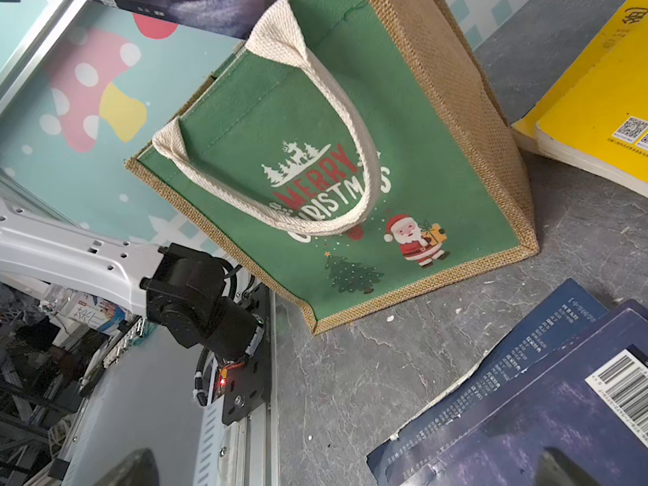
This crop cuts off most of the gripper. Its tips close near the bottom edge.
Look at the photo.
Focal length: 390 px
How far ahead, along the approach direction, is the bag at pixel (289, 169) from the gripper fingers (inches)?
9.2 inches

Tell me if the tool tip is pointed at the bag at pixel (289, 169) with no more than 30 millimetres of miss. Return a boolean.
False

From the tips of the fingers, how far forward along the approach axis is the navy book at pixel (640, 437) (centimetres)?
6.2 centimetres

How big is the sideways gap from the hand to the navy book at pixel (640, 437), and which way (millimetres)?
Right 132 millimetres

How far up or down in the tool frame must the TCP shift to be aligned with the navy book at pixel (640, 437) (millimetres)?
Down 58 millimetres

